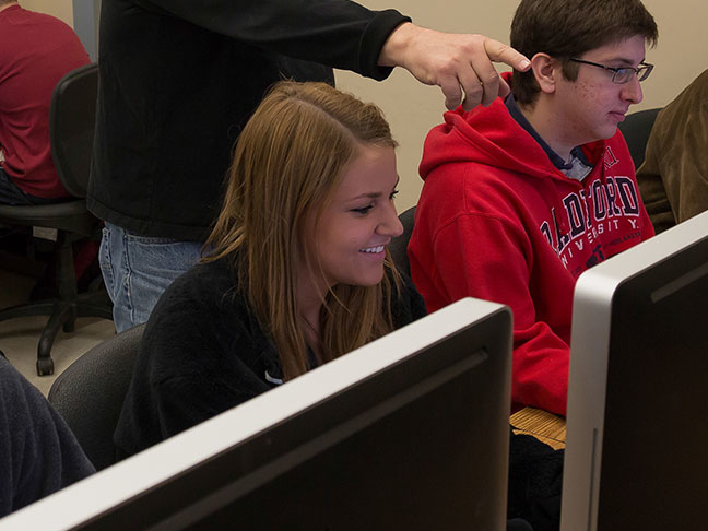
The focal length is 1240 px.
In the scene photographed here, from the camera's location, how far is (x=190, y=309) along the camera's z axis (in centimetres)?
145

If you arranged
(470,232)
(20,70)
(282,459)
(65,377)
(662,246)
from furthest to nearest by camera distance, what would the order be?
(20,70) > (470,232) > (65,377) > (662,246) > (282,459)

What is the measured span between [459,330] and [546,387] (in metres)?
1.03

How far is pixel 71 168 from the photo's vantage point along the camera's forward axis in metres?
3.61

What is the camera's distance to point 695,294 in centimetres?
88

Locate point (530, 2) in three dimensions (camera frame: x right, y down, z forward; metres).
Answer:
(0.28, -0.42, 2.00)

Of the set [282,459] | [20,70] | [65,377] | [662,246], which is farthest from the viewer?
[20,70]

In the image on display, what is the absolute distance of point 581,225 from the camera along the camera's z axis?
2.02 meters

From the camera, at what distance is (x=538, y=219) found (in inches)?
76.1

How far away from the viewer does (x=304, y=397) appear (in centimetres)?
63

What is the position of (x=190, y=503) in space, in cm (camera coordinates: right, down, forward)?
(-7, 11, 56)

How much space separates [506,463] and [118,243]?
1.28 m

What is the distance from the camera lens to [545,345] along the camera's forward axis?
1789mm

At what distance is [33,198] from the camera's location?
12.5 ft

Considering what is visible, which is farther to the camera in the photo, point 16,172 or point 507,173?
point 16,172

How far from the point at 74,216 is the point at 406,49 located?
98.9 inches

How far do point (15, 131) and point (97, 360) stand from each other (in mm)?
2367

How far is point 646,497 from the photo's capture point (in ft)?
2.93

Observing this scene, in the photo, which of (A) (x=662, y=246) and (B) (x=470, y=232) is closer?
(A) (x=662, y=246)

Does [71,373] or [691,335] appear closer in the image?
[691,335]

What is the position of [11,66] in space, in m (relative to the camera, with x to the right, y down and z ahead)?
(-1.07, -0.62, 3.75)

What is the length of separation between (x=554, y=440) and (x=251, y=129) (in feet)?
1.88

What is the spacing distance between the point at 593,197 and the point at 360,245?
677 mm
